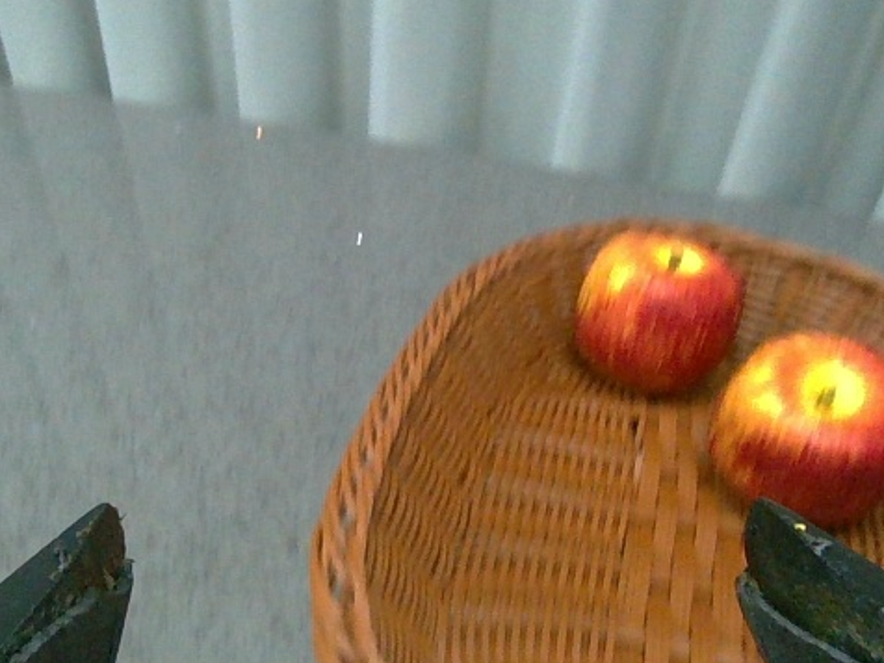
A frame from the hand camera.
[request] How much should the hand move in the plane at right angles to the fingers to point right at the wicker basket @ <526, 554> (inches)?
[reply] right by 2.3 inches / down by 5.6 inches
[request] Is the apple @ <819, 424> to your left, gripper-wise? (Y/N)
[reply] N
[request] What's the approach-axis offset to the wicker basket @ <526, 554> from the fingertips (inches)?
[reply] about 5.3 inches
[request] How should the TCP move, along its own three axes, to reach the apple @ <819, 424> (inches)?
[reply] right by 6.2 inches / down by 3.2 inches / forward by 5.4 inches
